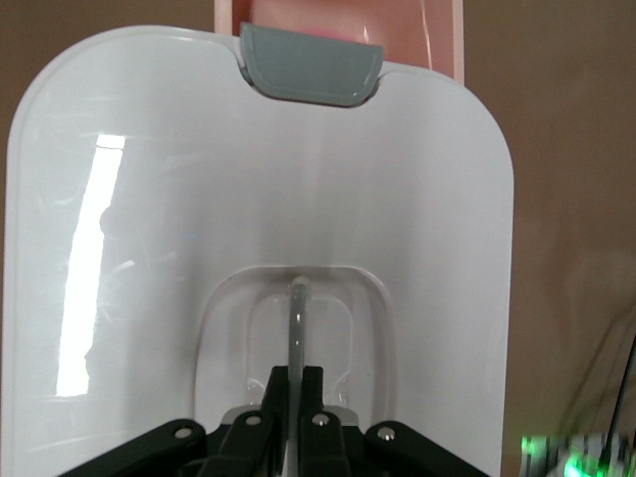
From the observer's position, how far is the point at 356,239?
7.70 inches

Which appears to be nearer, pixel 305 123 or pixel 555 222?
pixel 305 123

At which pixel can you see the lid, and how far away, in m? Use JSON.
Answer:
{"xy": [194, 195], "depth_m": 0.178}

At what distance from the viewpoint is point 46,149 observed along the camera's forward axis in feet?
0.509

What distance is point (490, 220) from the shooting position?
0.198m

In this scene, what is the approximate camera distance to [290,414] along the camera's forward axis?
13.5 centimetres

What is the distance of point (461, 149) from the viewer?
0.643ft

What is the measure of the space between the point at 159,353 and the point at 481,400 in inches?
6.24

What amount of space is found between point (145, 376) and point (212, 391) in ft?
0.102

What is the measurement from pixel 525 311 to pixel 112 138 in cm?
60.6

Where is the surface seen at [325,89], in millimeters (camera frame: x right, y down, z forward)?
(3, -67, 179)

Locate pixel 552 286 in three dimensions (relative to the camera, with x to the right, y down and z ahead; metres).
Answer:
(0.367, 0.075, 0.611)

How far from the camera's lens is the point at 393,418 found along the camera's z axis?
7.87 inches

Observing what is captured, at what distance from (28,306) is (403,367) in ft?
0.552

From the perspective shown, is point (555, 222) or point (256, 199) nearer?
point (256, 199)

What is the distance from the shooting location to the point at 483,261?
0.652 feet

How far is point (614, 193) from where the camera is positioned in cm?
64.6

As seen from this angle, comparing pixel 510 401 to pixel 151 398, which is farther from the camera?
pixel 510 401
